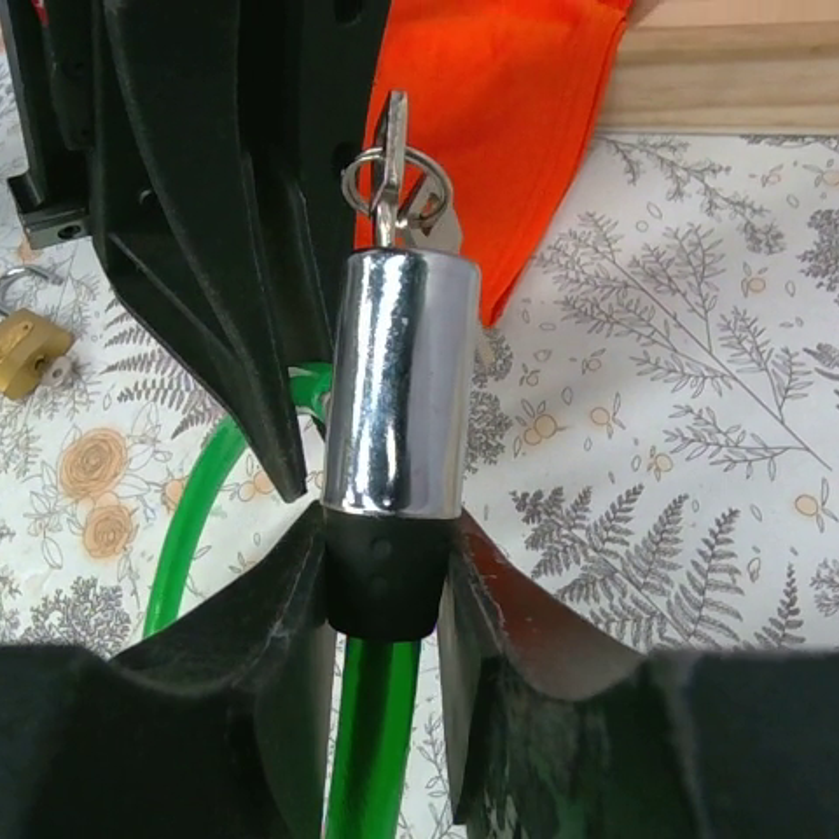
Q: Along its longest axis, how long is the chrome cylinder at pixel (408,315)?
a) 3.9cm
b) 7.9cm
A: a
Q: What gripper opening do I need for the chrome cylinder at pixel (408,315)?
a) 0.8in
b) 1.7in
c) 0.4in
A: a
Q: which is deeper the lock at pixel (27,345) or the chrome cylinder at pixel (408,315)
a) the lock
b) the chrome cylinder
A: a
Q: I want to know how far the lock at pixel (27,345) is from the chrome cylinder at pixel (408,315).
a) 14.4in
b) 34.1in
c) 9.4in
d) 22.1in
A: a
